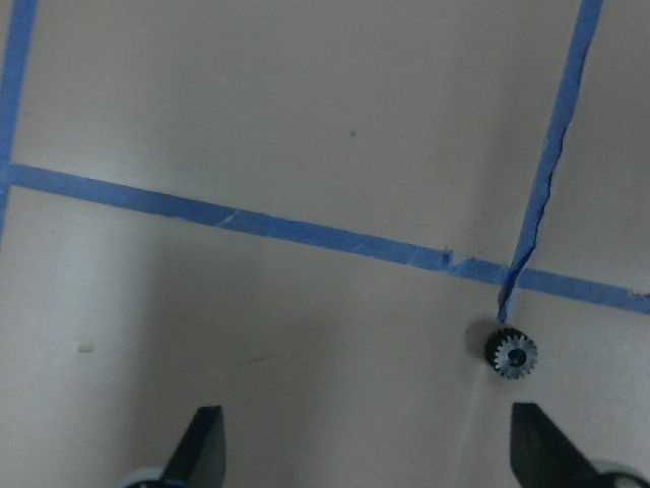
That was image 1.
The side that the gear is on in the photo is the right.
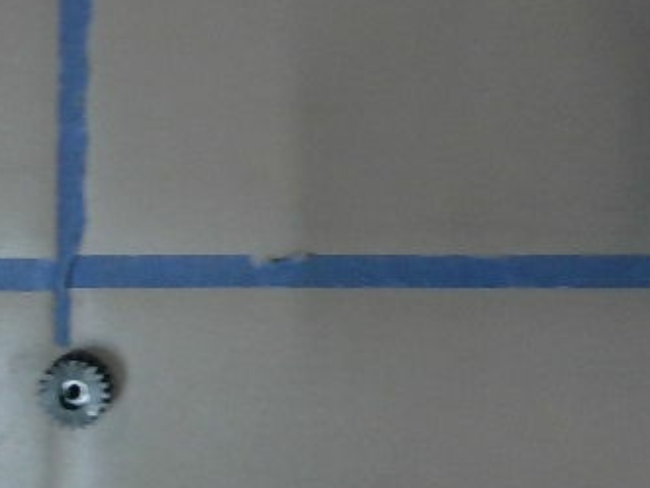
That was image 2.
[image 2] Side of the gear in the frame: left.
